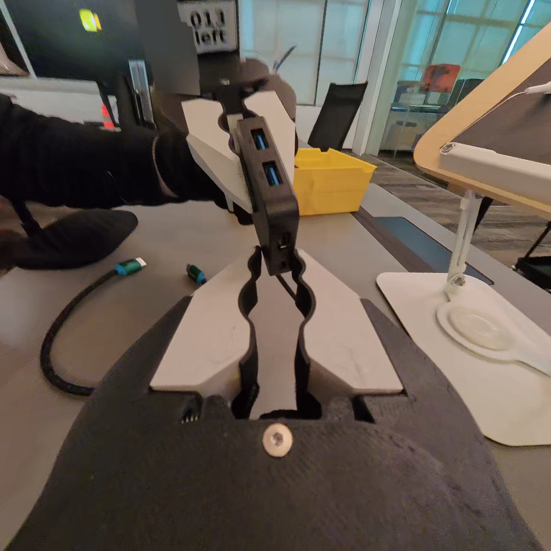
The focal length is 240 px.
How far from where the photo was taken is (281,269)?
0.425 feet

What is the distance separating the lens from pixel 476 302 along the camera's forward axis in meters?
0.317

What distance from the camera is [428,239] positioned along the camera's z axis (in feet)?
1.555

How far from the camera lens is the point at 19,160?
0.873ft

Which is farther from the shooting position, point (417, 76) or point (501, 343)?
point (417, 76)

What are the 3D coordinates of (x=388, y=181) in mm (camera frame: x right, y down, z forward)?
(1588, -1324, 3368)

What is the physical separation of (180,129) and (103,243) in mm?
316

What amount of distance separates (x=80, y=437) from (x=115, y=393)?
0.010m

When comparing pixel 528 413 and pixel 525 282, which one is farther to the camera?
pixel 525 282

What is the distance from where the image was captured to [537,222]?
2439 mm

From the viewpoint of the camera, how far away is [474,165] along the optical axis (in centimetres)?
21.4

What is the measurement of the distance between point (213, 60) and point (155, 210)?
0.397 m

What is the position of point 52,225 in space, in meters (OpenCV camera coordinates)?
(-0.368, -0.083, 0.400)

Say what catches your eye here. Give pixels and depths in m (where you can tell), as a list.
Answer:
- switch [269,198]: 0.097 m
- yellow bin [331,185]: 0.505 m
- black braided cable [46,350]

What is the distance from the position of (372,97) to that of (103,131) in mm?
5444

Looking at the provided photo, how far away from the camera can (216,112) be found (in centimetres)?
15.3

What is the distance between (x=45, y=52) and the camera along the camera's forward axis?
2637mm
